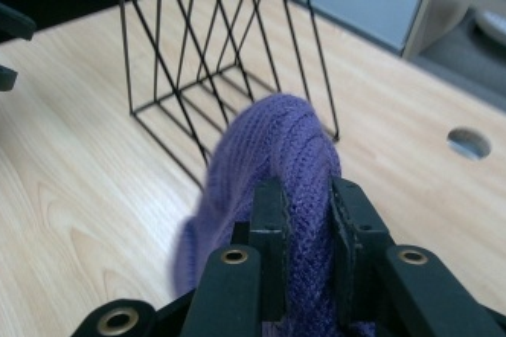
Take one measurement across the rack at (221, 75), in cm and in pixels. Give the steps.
Physical span ≈ 26.2 cm
Opposite edges: (128, 96), (328, 78)
Apparent span = √((328 − 128)² + (96 − 78)²) = 201 px
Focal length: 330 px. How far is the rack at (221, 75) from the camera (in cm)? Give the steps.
Depth = focal length × physical span / apparent span = 330 × 26.2 / 201 = 43.0 cm
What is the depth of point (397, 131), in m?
0.393
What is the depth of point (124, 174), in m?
0.340
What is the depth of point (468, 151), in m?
0.379
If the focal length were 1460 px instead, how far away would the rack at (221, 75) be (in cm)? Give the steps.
Depth = focal length × physical span / apparent span = 1460 × 26.2 / 201 = 190.3 cm
